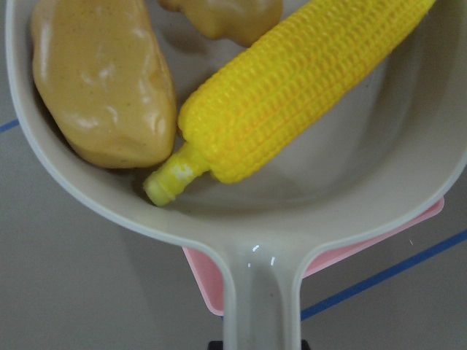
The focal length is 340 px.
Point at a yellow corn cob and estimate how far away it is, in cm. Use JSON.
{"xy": [292, 80], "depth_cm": 15.6}
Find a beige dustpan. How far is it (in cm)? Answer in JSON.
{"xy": [263, 292], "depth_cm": 13.7}
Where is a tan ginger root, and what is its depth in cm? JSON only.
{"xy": [226, 14], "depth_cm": 17.1}
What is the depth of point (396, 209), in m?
0.15
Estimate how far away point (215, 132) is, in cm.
15.1
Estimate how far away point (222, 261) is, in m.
0.14
